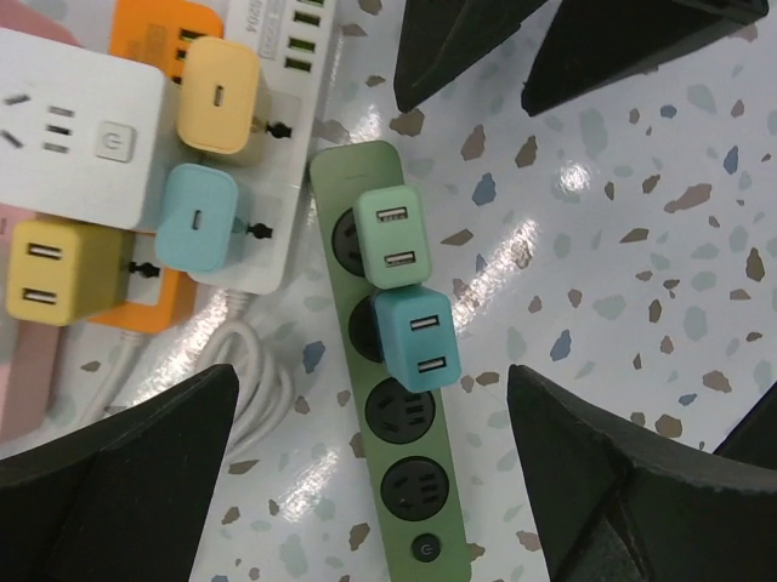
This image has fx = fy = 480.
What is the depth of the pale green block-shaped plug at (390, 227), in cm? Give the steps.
True size ≈ 4.0 cm
Endpoints: (383, 189), (402, 285)
Apparent size = √((402 - 383)² + (285 - 189)²) = 98 px
Depth = focal length × true size / apparent size = 480 × 4.0 / 98 = 19.6 cm
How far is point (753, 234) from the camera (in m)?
0.283
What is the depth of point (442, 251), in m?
0.269
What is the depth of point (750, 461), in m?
0.295
